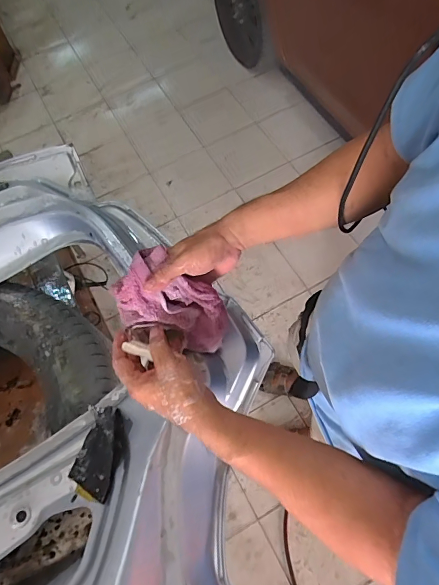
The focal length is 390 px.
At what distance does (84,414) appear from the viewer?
612 mm

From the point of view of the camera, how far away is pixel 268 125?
6.469 feet

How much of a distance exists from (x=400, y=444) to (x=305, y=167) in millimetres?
1843

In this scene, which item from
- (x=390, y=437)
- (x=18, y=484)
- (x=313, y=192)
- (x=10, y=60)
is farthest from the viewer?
(x=10, y=60)

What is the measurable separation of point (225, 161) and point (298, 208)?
4.939 feet

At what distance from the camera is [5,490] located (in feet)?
1.80

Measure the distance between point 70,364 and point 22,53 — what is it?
2369mm

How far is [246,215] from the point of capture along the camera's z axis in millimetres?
485

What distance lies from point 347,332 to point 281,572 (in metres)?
1.17

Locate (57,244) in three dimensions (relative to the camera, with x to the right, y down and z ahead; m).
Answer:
(-0.300, -0.089, 0.726)

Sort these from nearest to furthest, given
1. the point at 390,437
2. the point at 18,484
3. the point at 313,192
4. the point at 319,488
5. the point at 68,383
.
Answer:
1. the point at 390,437
2. the point at 319,488
3. the point at 313,192
4. the point at 18,484
5. the point at 68,383

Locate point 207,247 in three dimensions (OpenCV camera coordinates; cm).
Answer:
(-1.4, -5.4, 47.2)

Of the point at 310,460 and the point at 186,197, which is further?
the point at 186,197

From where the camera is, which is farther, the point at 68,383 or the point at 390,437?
the point at 68,383

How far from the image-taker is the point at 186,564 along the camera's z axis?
1.444ft

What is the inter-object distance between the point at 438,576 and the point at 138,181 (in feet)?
5.85

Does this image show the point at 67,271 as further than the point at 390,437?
Yes

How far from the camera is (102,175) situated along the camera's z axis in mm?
1905

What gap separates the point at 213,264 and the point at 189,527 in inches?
12.44

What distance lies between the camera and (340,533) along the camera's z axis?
0.35 m

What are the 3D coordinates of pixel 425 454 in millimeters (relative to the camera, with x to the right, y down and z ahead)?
(135, 107, 257)

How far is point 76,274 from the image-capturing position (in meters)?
1.49

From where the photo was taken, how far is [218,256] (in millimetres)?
484
